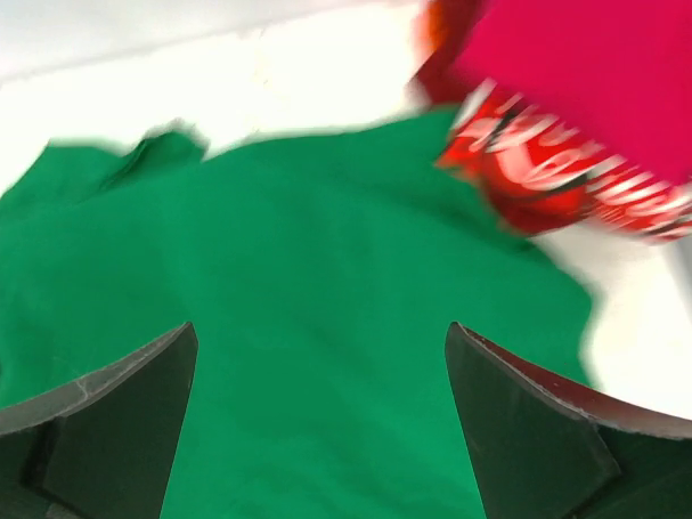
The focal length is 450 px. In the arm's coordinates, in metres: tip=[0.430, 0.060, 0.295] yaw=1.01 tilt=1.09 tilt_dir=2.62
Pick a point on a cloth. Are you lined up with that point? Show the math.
Cloth: pixel (320, 259)
Spot straight below the gripper: (344, 362)
Gap right in the image ≈ -0.021 m
Gap up in the image ≈ 0.097 m
Image right, in the arm's axes = (cos(yaw), sin(yaw)) = (cos(1.01), sin(1.01)) = (0.532, 0.847)
Image up, in the arm's axes = (-sin(yaw), cos(yaw)) = (-0.847, 0.532)
Move = gap right · image right + gap up · image up = -0.021 · (0.532, 0.847) + 0.097 · (-0.847, 0.532) = (-0.093, 0.034) m
New position = tip + move = (0.430, 0.060) + (-0.093, 0.034) = (0.337, 0.094) m
Distance to move = √((-0.093)² + 0.034²) = 0.099 m
Lined up (within 0.02 m)? 0.099 ≥ 0.02, so no
